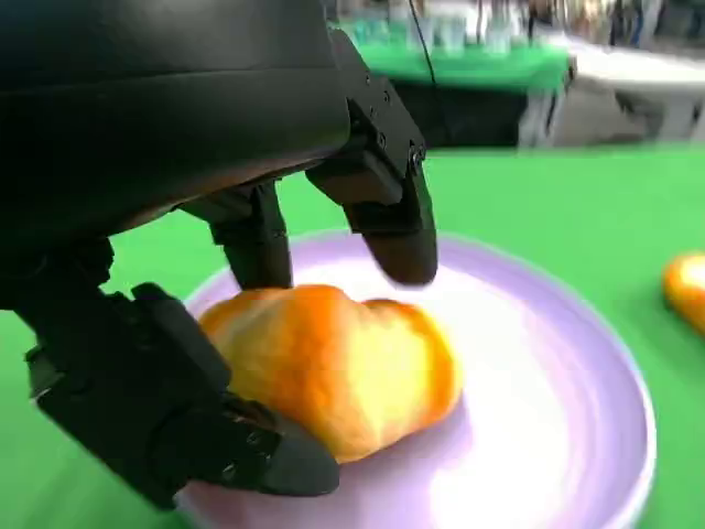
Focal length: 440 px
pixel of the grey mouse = Not in view
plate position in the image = <550, 441>
